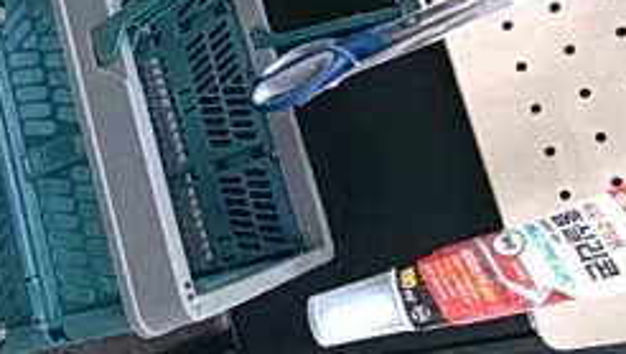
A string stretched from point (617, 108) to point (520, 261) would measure 14.2 cm.
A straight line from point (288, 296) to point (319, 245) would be 11.5 cm long.
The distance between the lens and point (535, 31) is 37.9 cm.
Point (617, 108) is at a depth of 36.3 cm.
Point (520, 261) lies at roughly 28.6 cm from the camera.
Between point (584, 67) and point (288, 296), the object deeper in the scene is point (288, 296).
